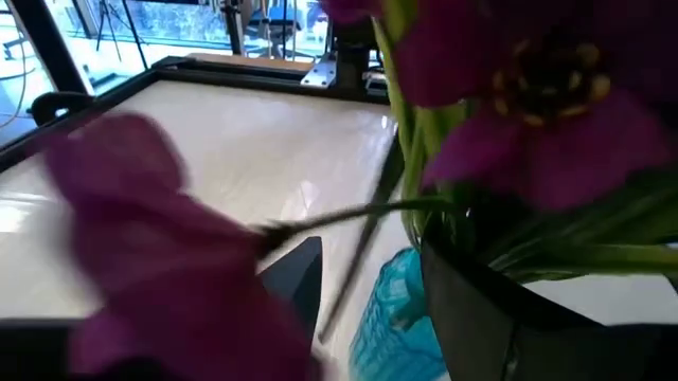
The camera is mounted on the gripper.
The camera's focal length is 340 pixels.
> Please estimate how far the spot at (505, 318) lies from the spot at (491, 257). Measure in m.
0.032 meters
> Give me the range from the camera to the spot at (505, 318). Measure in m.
0.062 meters
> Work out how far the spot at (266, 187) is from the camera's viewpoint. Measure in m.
0.409 meters
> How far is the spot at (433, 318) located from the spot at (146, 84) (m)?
0.710 meters
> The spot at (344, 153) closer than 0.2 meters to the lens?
No
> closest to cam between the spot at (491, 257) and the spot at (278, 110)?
The spot at (491, 257)
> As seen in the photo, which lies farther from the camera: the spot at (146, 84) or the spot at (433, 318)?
The spot at (146, 84)
